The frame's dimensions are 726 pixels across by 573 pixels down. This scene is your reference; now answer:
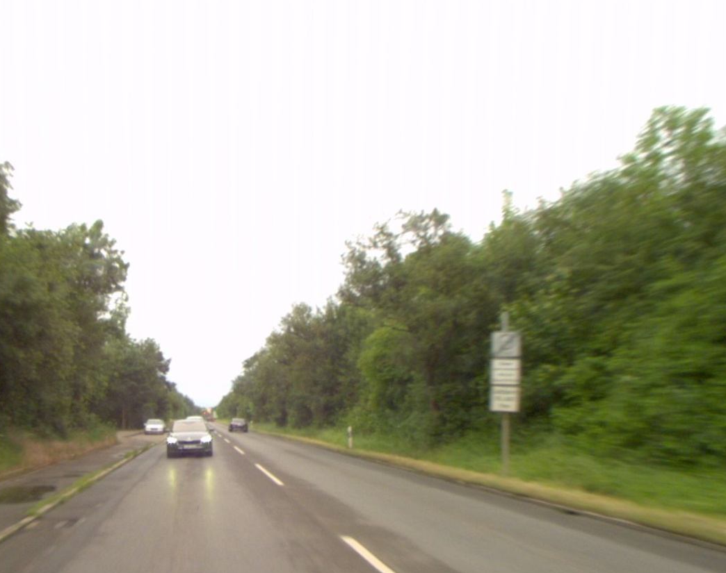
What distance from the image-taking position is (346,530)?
858 centimetres

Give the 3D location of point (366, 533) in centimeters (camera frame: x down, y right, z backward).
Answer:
(336, 4, -852)

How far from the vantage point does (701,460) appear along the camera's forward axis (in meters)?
13.9

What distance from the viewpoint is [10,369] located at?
17.4 meters

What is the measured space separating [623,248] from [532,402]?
184 inches

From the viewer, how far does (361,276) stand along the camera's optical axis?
25.0 meters

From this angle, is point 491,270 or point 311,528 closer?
point 311,528

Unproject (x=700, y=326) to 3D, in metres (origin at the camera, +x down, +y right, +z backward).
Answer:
(1.07, 6.75, -15.75)

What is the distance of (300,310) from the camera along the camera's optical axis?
4565cm

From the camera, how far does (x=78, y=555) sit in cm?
668

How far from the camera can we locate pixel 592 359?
19.5 metres

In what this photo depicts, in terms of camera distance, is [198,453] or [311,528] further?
[198,453]

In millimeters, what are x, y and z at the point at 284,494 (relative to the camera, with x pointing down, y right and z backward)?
(4123, -1563, -12228)

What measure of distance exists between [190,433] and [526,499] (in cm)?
1433

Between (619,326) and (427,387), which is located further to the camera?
(427,387)

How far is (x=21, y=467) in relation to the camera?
15.4 meters

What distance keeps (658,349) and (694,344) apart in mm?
734

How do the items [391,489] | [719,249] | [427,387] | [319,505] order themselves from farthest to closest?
[427,387] → [719,249] → [391,489] → [319,505]

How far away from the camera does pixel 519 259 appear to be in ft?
76.0

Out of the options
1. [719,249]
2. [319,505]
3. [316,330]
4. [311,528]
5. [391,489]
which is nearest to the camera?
[311,528]

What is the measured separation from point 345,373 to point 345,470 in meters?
24.6

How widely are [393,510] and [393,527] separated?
1654mm

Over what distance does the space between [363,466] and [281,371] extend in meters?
36.6
